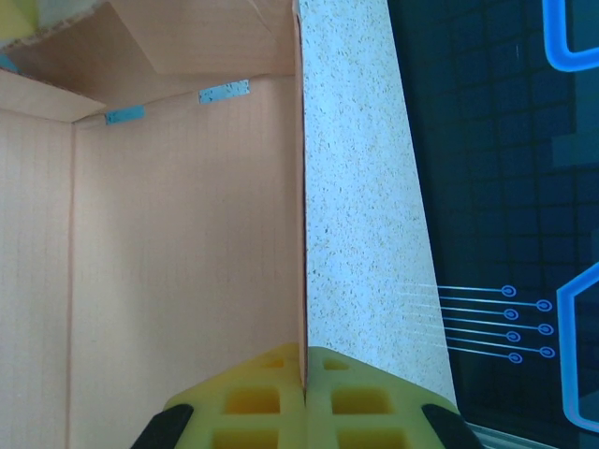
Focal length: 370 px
Q: Camera-to-point at (517, 251) range (cm)? Round it. Answer in JSON.
A: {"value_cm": 46}
Q: Depth of the point at (343, 322) from the viewer (cm)? Round it. Answer in JSON.
A: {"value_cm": 32}
Q: which is deeper the point at (283, 374) or the point at (485, 173)
Answer in JSON.
A: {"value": "point at (485, 173)"}
Q: How far is the point at (517, 251) from the point at (390, 369) (cm)? Round it. Answer in JSON.
A: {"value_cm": 22}
Q: Say which is more distant from the camera: the point at (497, 259) or the point at (390, 369). Answer in JSON.
A: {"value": "point at (497, 259)"}
Q: Depth estimate for the point at (504, 115), please. I need it in cm. Round it. Answer in JSON.
A: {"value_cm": 41}
